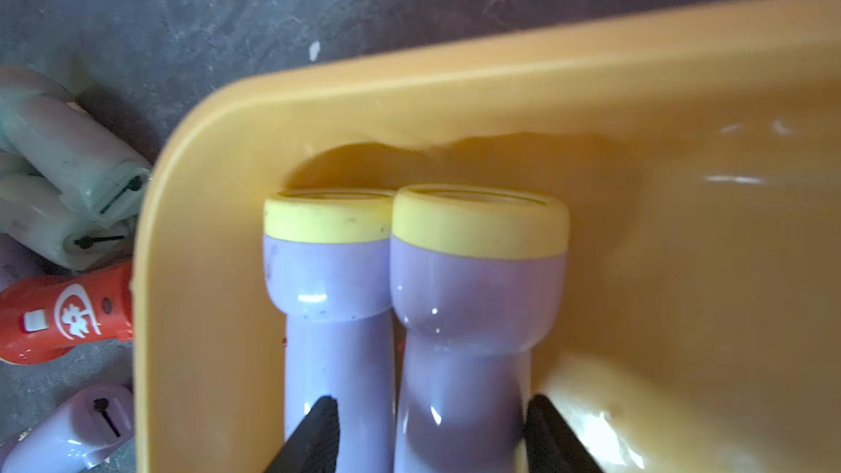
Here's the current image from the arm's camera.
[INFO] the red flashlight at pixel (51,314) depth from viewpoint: 7.6 inches.
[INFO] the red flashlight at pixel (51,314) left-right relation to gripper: Left.
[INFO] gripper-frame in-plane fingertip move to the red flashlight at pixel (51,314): Left: 7.7 inches and down: 1.7 inches.
